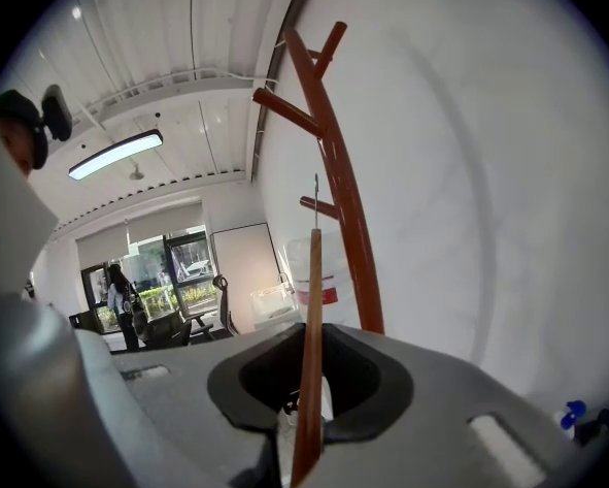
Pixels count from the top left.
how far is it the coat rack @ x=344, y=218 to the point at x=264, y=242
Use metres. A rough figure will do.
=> 2.54 m
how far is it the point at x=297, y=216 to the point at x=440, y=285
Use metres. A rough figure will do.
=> 1.01 m
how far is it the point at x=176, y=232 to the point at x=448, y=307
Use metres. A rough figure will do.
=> 3.95 m
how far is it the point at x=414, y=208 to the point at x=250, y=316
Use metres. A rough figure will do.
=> 2.56 m
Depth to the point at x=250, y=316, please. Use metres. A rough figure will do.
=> 2.28 m
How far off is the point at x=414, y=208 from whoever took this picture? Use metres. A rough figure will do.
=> 0.34 m
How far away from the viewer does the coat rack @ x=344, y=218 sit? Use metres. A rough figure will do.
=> 0.18 m
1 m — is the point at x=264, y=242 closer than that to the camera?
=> No
